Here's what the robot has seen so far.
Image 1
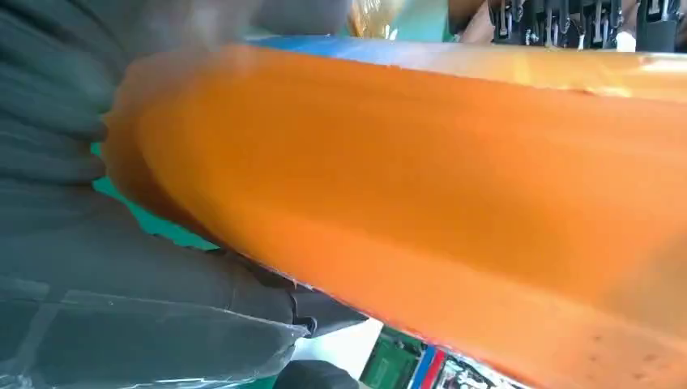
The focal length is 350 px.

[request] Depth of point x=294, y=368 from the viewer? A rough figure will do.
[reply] 655 mm
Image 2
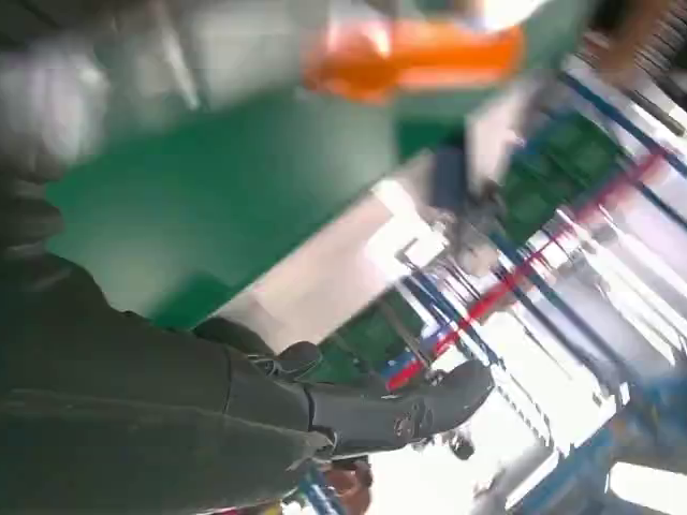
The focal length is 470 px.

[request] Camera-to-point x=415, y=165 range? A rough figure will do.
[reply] 837 mm
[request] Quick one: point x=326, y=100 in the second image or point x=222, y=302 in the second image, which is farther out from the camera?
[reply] point x=222, y=302 in the second image
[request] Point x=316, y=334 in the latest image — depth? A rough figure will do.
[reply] 1214 mm
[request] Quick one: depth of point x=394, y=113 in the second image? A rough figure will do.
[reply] 637 mm
